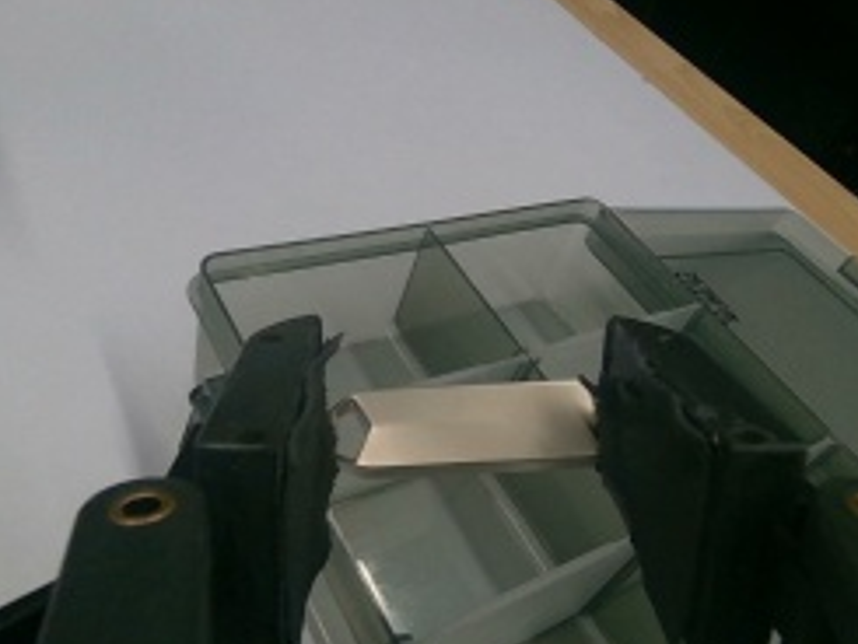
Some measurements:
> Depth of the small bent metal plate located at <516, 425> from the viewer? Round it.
Approximately 9cm.
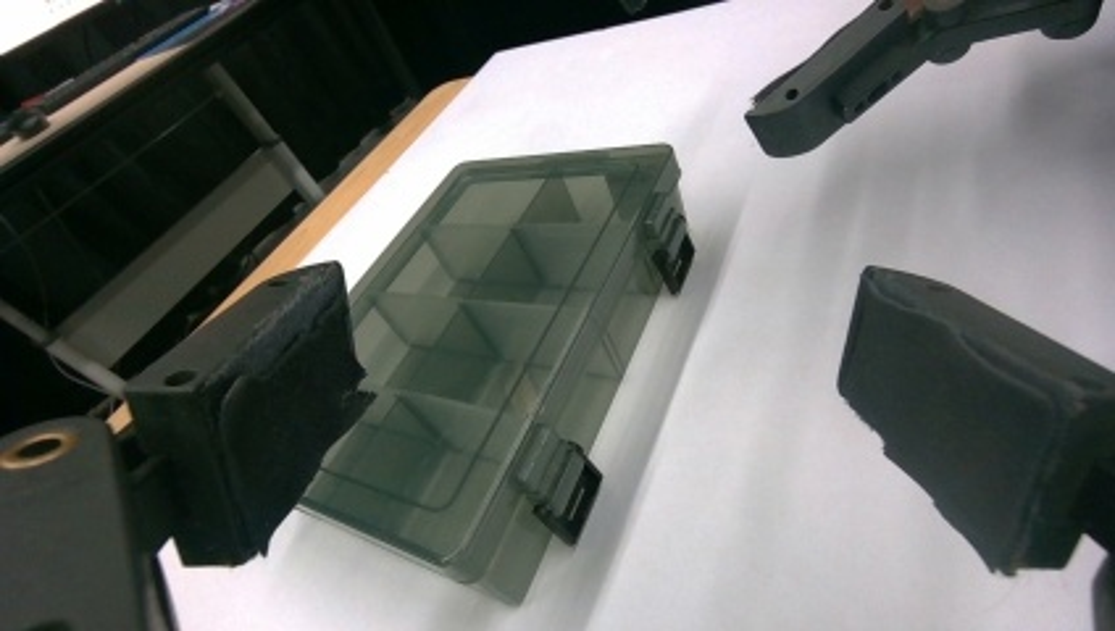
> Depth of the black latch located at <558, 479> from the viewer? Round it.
Approximately 18cm.
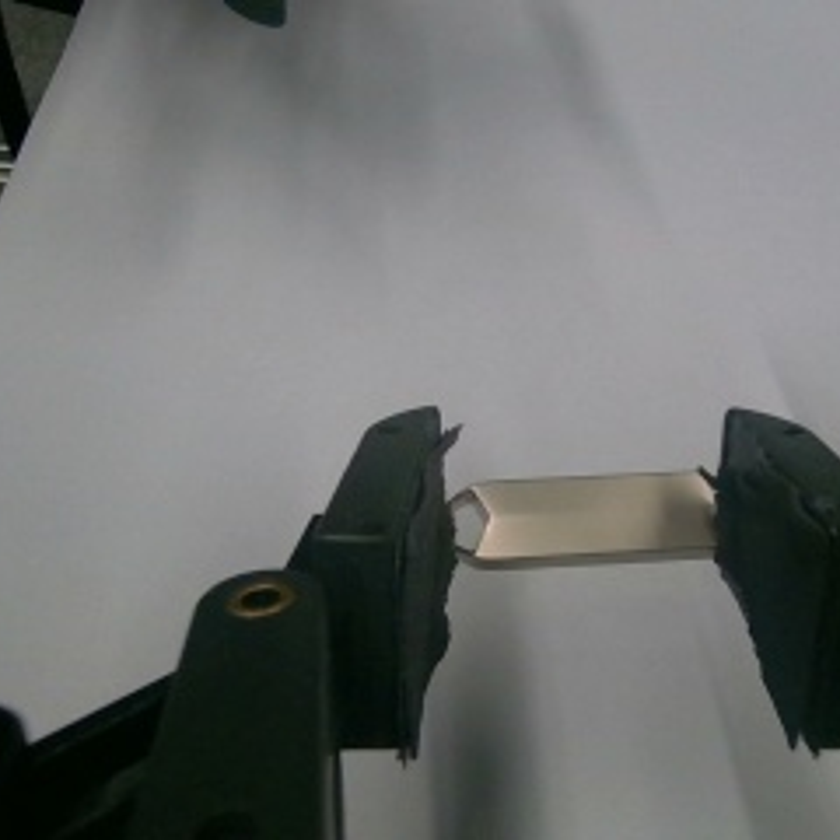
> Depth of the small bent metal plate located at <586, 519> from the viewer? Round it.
Approximately 9cm.
